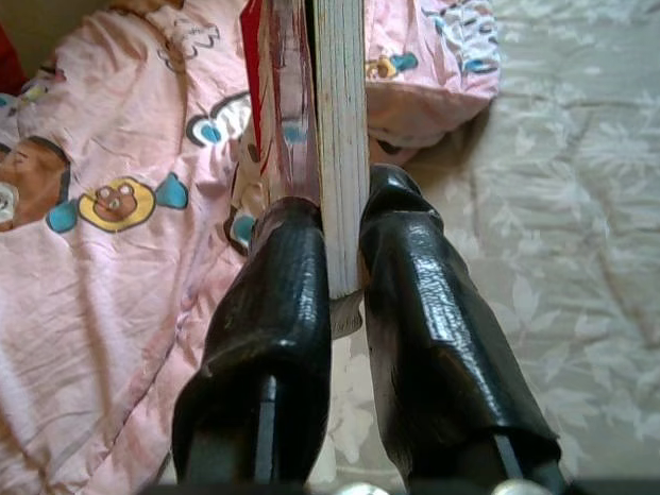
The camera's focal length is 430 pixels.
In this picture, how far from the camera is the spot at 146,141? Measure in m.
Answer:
about 0.531 m
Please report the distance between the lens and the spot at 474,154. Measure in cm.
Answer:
about 53.2 cm
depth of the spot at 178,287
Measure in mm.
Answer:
about 399 mm
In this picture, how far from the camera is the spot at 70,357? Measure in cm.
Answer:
about 35.8 cm
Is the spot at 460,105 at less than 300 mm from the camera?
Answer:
no
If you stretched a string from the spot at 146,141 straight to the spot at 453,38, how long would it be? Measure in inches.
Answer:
about 18.9 in
